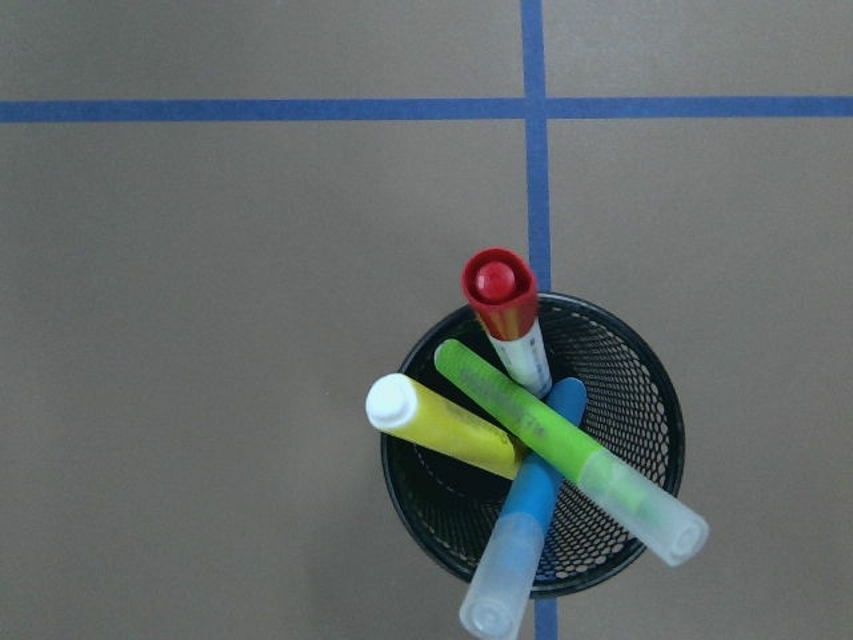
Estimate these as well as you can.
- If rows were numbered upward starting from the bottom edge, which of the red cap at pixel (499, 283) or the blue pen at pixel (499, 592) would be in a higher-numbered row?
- The red cap
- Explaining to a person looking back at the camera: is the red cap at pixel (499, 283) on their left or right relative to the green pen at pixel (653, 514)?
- Right
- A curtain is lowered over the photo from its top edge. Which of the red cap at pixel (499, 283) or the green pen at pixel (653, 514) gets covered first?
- The red cap
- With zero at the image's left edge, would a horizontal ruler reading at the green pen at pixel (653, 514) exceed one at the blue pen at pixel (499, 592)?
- Yes
